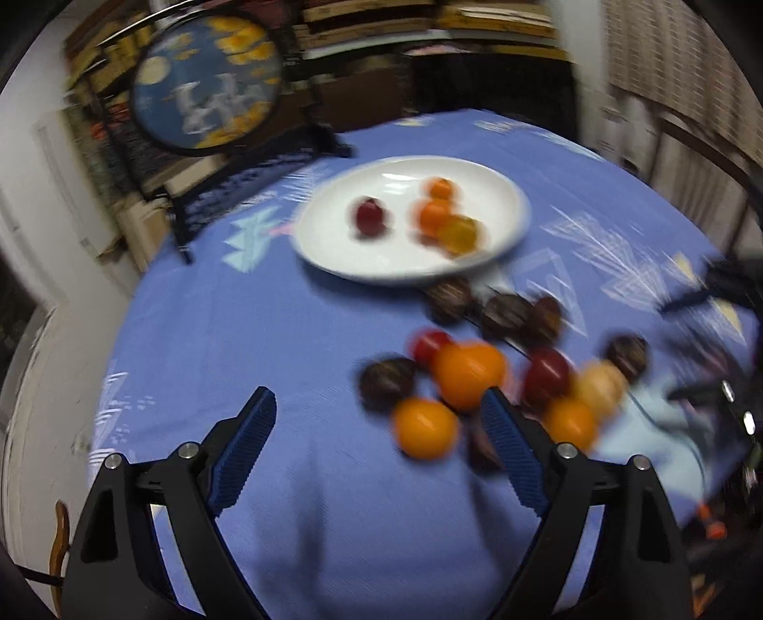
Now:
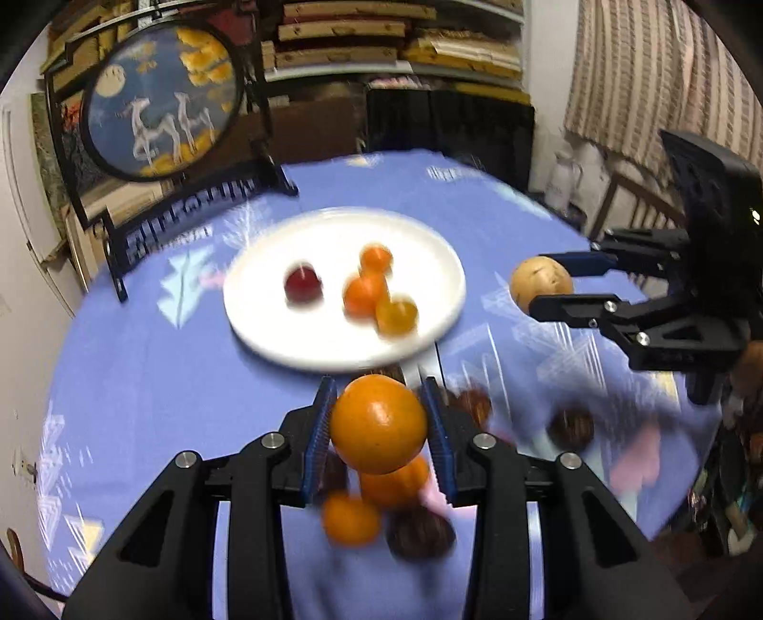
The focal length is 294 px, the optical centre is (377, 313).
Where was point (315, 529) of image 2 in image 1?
[386, 446]
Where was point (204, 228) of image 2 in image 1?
[263, 194]
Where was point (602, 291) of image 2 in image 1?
[659, 223]
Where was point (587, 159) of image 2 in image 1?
[633, 113]
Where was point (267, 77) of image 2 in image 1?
[305, 57]
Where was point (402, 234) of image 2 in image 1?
[463, 172]
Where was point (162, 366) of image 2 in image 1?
[231, 307]
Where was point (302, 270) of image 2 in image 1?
[370, 202]
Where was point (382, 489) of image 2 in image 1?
[460, 386]
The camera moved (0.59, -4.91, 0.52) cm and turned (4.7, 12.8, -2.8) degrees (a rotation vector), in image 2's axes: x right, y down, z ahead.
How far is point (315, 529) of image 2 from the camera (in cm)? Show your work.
Same point in image 1: (386, 446)
Lens distortion: too large to triangulate
Depth by eye ≈ 15.6 cm
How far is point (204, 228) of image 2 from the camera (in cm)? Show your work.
Same point in image 1: (263, 194)
Lens distortion: too large to triangulate
Depth by eye ≈ 45.5 cm
